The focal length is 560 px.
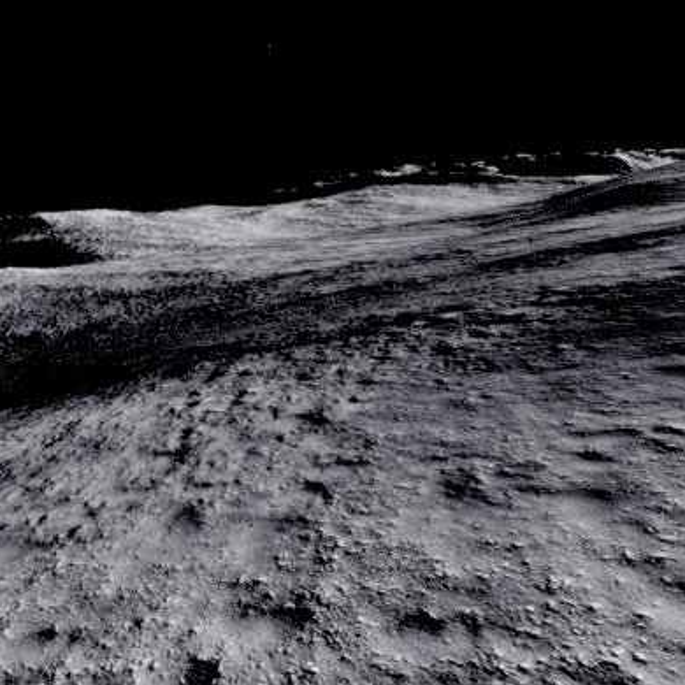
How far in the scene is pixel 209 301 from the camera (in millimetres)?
64917

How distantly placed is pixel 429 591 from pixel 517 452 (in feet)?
12.1

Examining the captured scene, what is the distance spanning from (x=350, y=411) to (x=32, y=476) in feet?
25.8

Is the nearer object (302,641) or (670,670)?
(670,670)

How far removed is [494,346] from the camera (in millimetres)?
16542

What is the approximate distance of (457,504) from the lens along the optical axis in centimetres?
746

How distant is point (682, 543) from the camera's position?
5.74m

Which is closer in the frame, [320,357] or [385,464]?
[385,464]

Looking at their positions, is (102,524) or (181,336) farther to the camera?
(181,336)

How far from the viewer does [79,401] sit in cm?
2913

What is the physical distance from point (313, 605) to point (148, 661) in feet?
5.40

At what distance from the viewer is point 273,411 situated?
14821 millimetres

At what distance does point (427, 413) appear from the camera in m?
11.8

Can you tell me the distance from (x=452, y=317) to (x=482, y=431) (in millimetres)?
13745

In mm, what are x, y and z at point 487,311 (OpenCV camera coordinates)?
(5688, -1231, 22392)

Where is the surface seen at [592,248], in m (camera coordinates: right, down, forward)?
(14.32, -5.42, 32.65)

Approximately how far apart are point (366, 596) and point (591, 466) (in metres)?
3.84

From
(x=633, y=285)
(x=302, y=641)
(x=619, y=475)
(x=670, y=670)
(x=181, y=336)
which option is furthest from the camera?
(x=181, y=336)

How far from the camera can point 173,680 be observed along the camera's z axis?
5045 mm

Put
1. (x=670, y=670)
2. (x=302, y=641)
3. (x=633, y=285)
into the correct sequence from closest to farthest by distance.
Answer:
(x=670, y=670), (x=302, y=641), (x=633, y=285)

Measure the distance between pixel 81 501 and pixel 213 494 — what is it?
3.02 metres

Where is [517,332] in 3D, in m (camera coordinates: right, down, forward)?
(5.36, -0.31, 17.55)

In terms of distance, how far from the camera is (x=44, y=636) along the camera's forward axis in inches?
240
